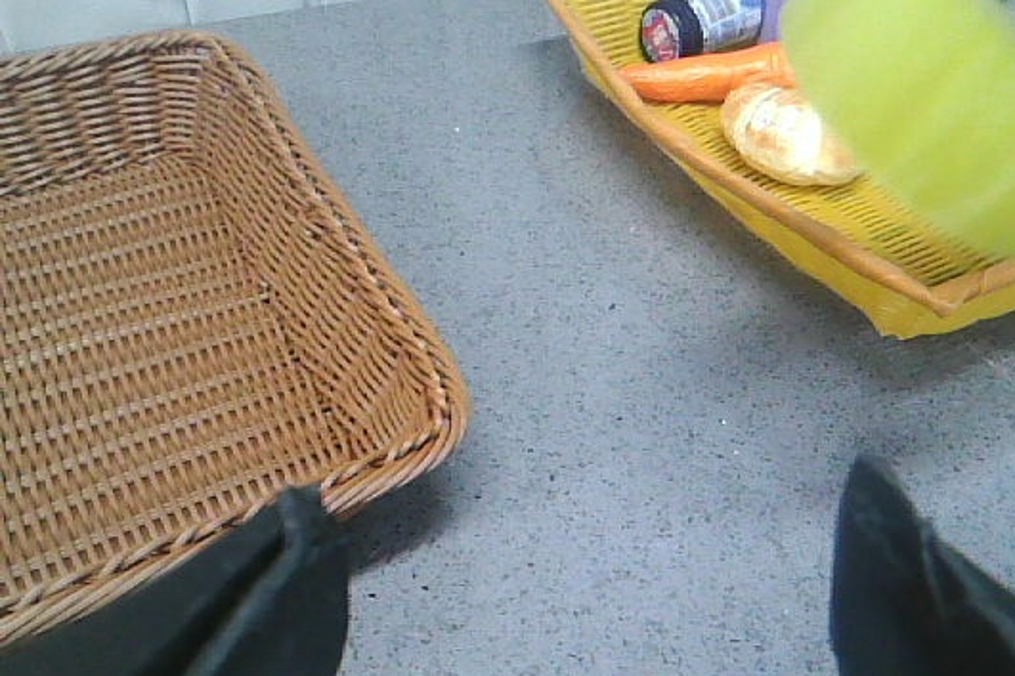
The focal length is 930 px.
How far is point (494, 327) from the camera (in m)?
0.471
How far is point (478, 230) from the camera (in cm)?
52.7
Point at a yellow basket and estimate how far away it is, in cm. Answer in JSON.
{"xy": [914, 281], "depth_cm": 38.8}
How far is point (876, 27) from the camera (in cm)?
23.4
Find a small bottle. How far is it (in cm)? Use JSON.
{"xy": [712, 18], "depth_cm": 63.3}
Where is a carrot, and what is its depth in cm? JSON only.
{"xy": [698, 79], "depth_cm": 60.8}
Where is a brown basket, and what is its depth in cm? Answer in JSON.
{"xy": [218, 346], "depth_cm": 42.8}
